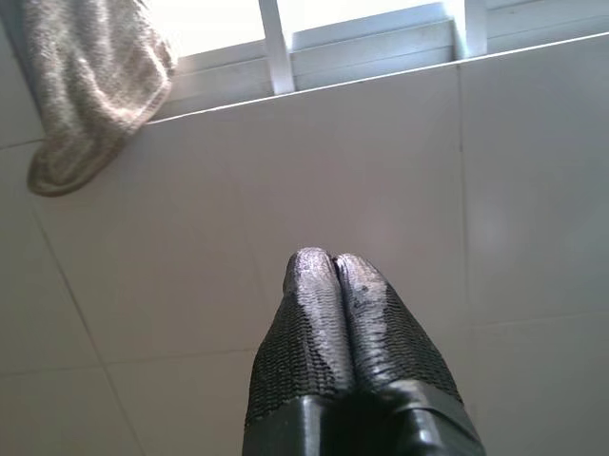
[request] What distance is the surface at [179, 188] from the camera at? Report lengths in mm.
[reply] Approximately 333 millimetres.
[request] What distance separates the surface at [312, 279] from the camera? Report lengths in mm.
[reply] Approximately 74 millimetres.
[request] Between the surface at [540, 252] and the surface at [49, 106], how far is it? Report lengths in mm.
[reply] Approximately 407 millimetres.
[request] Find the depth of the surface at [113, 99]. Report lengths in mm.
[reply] Approximately 306 millimetres.
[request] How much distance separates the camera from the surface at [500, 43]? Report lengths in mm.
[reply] Approximately 344 millimetres.
